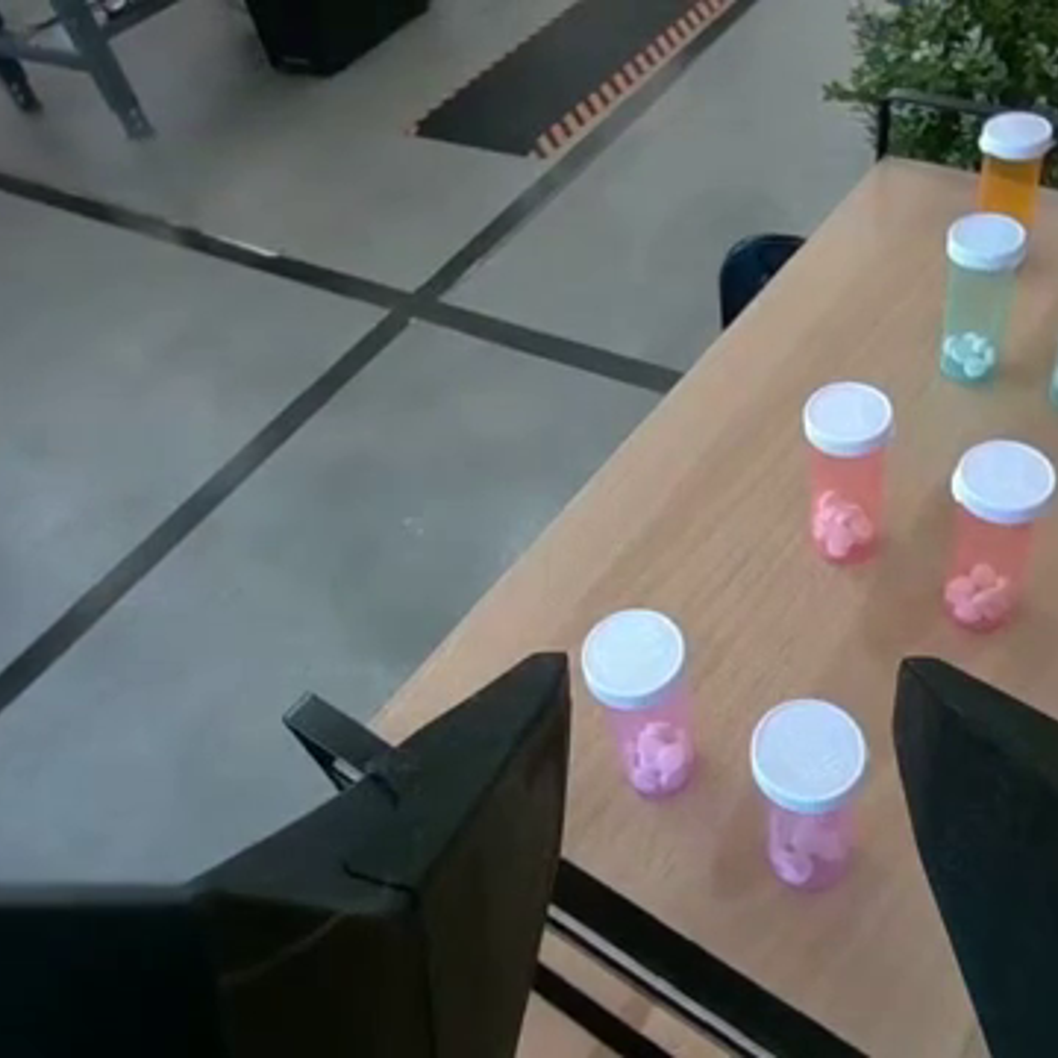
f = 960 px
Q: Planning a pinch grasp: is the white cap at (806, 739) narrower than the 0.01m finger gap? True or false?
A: False.
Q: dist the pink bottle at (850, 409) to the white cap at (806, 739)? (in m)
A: The distance from the pink bottle at (850, 409) to the white cap at (806, 739) is 0.112m.
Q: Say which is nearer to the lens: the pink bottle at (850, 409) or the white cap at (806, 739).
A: In the comparison between the pink bottle at (850, 409) and the white cap at (806, 739), the closer to the camera is the white cap.
